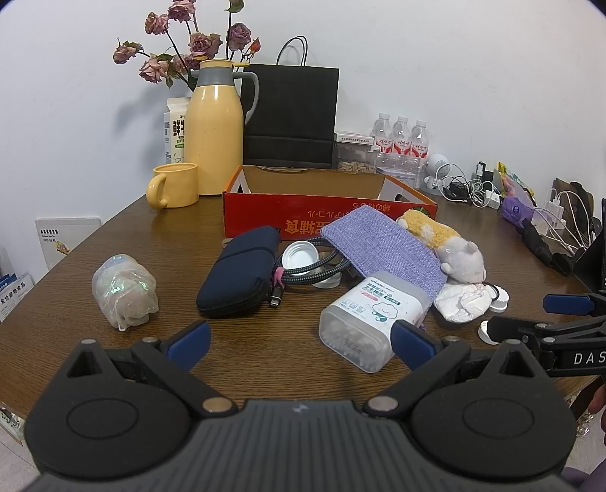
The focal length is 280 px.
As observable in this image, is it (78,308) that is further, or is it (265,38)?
(265,38)

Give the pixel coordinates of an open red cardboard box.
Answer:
(325, 219)

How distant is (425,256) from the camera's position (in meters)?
0.310

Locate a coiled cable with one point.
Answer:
(311, 268)

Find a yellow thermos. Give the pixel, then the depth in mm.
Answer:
(217, 128), 545 mm

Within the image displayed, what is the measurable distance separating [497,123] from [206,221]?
1.031 meters

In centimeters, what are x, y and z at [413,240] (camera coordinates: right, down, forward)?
(13.4, -1.4, 32.0)

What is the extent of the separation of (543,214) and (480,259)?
1.732 feet

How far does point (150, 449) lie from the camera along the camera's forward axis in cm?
3.9

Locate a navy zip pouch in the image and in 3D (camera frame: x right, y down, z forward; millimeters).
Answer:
(238, 276), at (-57, 21, 252)

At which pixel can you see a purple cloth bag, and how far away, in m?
(383,249), 0.306 m

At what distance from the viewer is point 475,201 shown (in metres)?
0.791

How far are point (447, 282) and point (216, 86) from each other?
576 mm

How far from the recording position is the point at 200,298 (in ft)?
0.803

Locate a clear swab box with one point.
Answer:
(373, 318)

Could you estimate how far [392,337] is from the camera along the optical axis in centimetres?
13.3

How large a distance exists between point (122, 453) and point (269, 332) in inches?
8.31

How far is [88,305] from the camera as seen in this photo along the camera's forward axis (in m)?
0.241

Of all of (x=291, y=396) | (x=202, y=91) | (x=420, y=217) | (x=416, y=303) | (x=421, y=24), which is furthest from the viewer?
(x=421, y=24)

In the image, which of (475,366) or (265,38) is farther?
(265,38)

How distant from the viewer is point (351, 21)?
63.6 centimetres

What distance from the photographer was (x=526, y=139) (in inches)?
31.41

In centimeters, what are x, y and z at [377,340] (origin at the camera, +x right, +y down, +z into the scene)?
(5.4, 6.2, 18.9)
